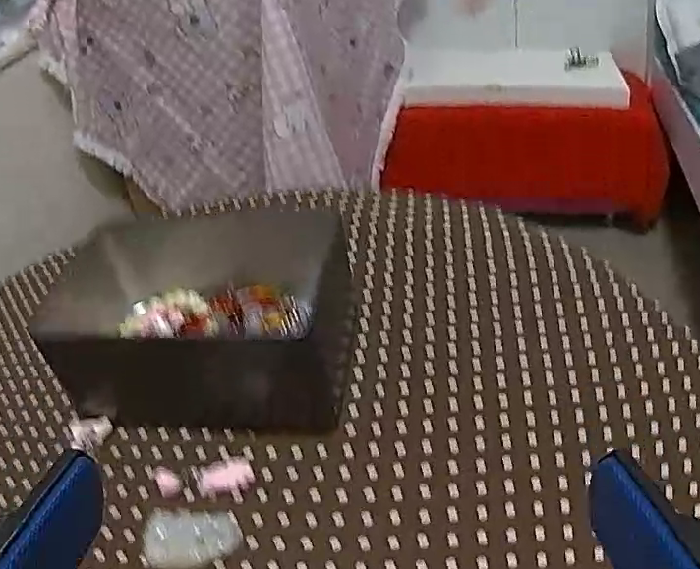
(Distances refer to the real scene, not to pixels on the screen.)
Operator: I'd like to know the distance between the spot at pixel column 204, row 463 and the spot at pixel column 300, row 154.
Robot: 0.779 m
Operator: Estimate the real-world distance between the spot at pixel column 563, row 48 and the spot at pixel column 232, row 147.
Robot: 0.996 m
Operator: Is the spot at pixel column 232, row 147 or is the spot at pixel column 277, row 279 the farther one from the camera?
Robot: The spot at pixel column 232, row 147
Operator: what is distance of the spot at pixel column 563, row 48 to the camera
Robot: 1.512 m
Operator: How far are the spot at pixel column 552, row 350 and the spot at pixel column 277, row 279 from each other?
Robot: 0.153 m
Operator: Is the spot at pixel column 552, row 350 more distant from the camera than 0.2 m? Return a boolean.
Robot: True
